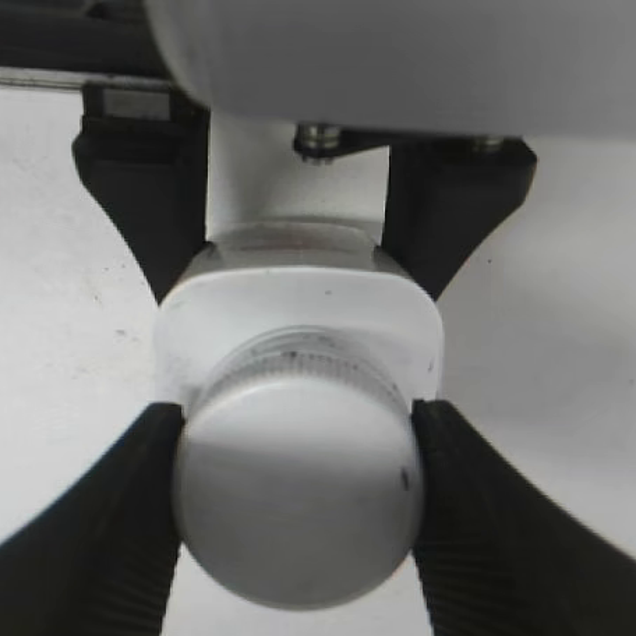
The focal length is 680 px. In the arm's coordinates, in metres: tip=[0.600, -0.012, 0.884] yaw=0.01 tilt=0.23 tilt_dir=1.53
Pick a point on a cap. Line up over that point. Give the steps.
Cap: pixel (299, 509)
Where the gripper would land: (299, 453)
Gap right in the image ~ 0.000 m
Gap up in the image ~ -0.001 m
Image right, in the arm's axes = (cos(yaw), sin(yaw)) = (cos(0.01), sin(0.01)) = (1.000, 0.010)
Image up, in the arm's axes = (-sin(yaw), cos(yaw)) = (-0.010, 1.000)
Move = gap right * image right + gap up * image up = 0.000 * (1.000, 0.010) + (-0.001) * (-0.010, 1.000) = (0.000, -0.001) m
Goal = tip + move = (0.600, -0.012) + (0.000, -0.001) = (0.600, -0.013) m
Length of the move = sqrt(0.000**2 + (-0.001)**2) = 0.001 m
Lined up before the move (within 0.02 m)? 0.001 < 0.02, so yes
